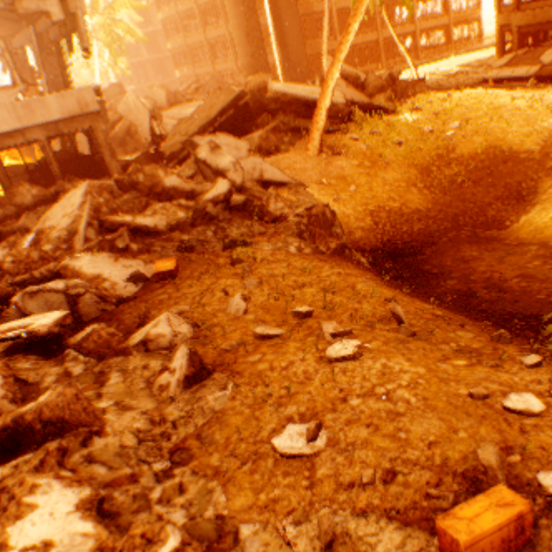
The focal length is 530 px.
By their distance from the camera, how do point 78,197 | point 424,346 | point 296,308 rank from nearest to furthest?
point 424,346 → point 296,308 → point 78,197

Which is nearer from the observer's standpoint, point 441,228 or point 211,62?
point 441,228

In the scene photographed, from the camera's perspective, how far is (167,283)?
10224mm

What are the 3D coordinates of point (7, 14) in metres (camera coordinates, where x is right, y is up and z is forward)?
(-8.22, 8.04, 19.01)

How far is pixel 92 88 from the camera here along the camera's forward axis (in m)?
17.3

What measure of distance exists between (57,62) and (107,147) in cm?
584

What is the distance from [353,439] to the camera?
545 centimetres

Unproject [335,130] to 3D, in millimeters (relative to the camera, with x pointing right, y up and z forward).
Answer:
(2146, 4927, 18948)

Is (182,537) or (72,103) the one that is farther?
(72,103)

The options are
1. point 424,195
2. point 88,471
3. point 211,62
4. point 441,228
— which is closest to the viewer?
point 88,471

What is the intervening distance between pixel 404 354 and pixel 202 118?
48.3ft

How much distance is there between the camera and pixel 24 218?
624 inches

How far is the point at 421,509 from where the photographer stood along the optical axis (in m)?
4.54

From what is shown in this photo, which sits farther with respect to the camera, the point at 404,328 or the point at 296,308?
the point at 296,308

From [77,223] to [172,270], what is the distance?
13.0 feet

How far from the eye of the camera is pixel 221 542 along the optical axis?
4771mm

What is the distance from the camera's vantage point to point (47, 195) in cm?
1603

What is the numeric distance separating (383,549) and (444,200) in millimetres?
14640

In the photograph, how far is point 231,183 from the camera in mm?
12426

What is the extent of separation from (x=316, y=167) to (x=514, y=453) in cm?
1344

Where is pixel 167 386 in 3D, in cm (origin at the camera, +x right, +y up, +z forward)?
(-134, -142, 682)

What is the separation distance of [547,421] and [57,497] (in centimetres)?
492

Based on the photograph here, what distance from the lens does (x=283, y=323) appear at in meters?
8.00
